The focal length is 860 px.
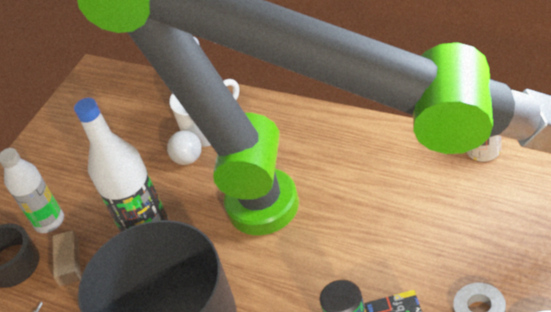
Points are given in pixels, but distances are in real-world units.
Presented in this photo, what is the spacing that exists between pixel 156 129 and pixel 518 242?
651mm

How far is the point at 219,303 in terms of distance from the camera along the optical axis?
3.732 ft

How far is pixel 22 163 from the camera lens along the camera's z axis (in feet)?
4.315

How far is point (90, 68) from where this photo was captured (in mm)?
1667

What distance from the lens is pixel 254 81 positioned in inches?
116.19

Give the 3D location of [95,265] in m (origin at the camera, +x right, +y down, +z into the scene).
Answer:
(-0.254, 0.154, 1.204)

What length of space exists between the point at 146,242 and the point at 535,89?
5.810ft

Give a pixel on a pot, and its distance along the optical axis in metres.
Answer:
(159, 299), 1.264 metres

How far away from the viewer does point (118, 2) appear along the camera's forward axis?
1004 millimetres

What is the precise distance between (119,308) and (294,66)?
498 mm

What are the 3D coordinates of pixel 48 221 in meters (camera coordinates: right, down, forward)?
(-0.370, 0.107, 1.386)

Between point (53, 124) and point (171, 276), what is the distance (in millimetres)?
452

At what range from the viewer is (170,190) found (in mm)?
1412

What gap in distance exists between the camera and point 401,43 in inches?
115.57

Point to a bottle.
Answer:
(118, 171)

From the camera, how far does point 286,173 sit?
4.414 ft
